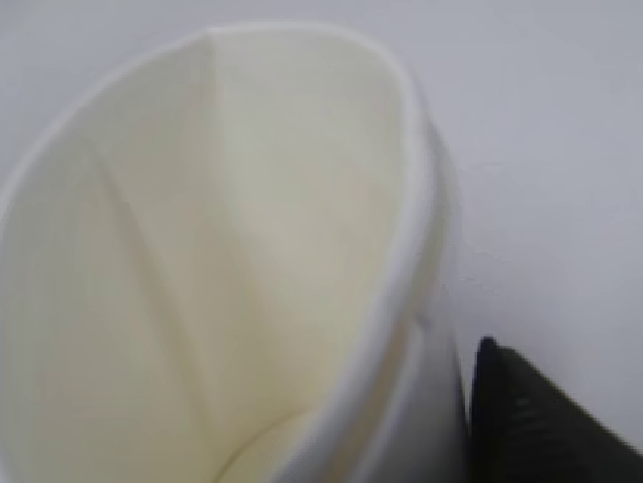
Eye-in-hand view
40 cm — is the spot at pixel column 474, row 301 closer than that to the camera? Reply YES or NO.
YES.

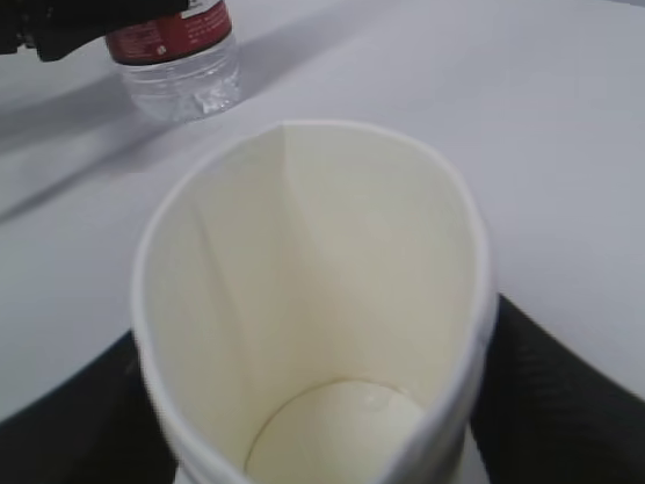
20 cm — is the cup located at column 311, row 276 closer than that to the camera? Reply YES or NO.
YES.

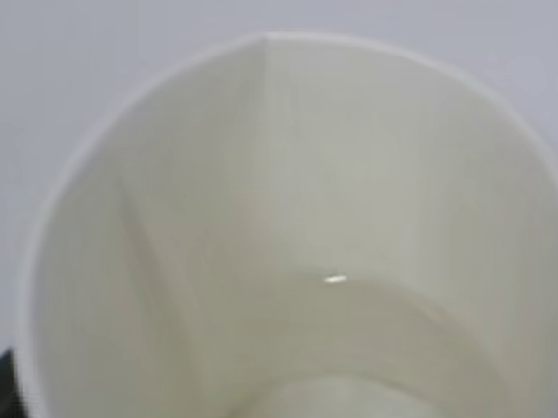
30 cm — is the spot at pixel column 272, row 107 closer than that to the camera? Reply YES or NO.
YES.

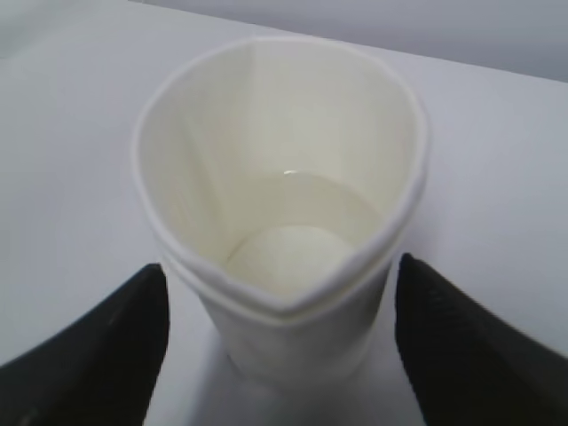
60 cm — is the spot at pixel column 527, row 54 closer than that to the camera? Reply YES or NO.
YES.

